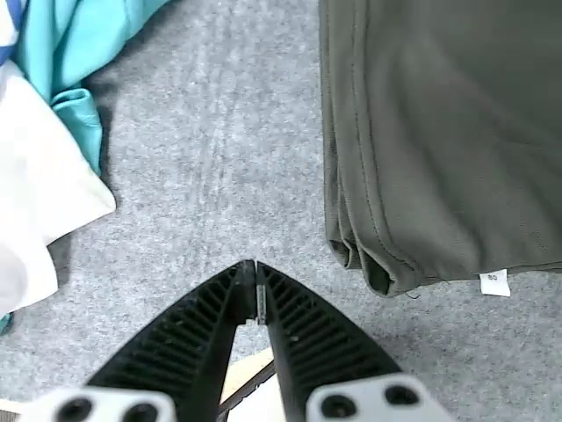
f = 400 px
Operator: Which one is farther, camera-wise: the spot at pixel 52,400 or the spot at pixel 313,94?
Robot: the spot at pixel 313,94
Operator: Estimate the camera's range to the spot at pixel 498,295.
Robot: around 0.228 metres
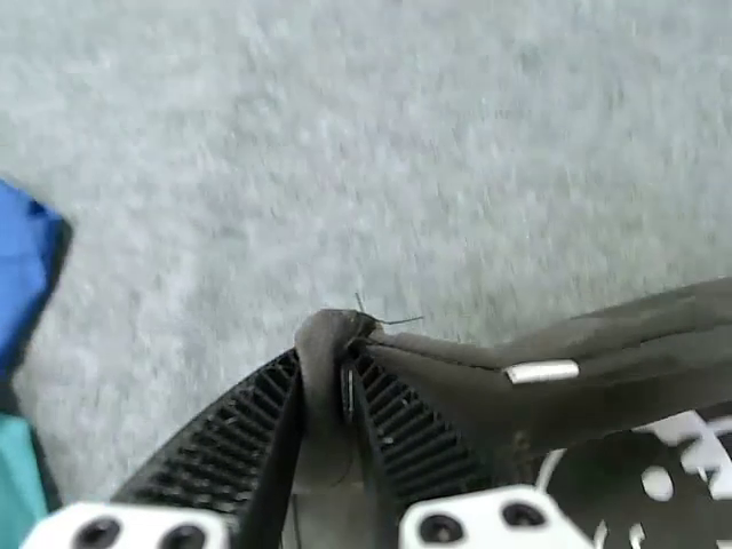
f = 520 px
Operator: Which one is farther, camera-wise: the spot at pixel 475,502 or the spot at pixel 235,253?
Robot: the spot at pixel 235,253
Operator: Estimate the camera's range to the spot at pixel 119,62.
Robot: around 0.273 metres
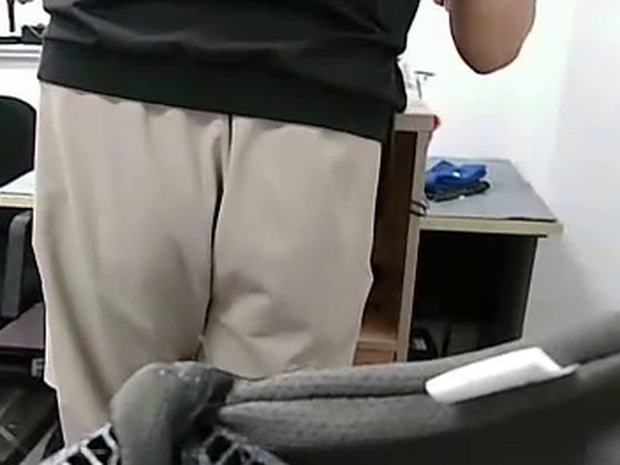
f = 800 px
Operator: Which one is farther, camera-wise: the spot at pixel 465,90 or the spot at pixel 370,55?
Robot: the spot at pixel 465,90
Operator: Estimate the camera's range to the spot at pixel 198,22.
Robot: around 0.583 metres
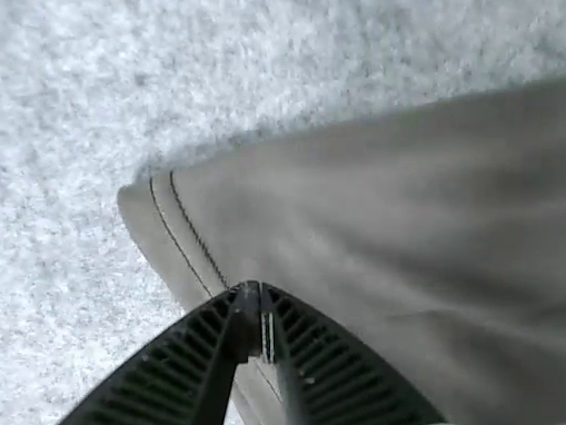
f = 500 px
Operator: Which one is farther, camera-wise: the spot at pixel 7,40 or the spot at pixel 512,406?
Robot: the spot at pixel 512,406
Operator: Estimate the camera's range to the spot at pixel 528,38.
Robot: around 0.141 metres
